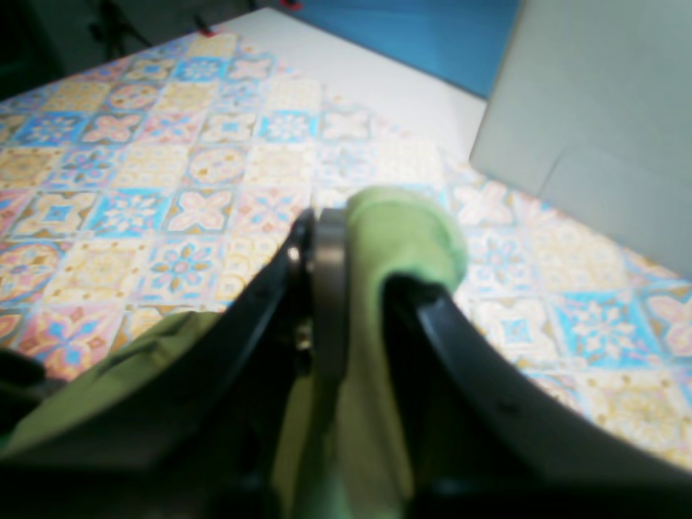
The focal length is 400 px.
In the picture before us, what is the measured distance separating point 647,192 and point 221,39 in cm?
73.2

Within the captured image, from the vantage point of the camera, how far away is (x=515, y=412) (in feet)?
0.184

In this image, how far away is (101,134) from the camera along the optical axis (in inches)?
22.42

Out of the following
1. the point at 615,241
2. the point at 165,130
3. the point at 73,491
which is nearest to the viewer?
the point at 73,491

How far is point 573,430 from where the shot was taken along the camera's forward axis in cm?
5.3

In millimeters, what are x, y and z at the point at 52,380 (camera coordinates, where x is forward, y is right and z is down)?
(352, -266, 109)

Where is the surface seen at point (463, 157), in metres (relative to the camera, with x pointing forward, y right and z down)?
(0.542, 0.160, -0.140)

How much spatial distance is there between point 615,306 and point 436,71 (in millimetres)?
471

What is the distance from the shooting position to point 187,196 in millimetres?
496

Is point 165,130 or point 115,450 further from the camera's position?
point 165,130

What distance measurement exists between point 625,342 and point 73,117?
772 mm

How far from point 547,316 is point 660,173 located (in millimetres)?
173

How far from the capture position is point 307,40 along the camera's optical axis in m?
0.744

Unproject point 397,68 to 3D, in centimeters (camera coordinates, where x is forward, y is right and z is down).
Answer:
(68.3, 8.9, -33.0)

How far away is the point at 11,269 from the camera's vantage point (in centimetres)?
42.6

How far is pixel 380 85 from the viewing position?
0.651 metres

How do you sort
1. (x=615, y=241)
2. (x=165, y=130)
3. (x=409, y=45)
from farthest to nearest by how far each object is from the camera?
(x=409, y=45) > (x=165, y=130) > (x=615, y=241)

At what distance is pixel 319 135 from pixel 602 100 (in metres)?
0.344

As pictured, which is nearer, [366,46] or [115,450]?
[115,450]

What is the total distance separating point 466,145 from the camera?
0.557 metres

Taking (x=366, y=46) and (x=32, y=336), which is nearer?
(x=32, y=336)

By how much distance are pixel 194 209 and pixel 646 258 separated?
0.524 metres

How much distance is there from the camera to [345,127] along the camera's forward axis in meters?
0.583
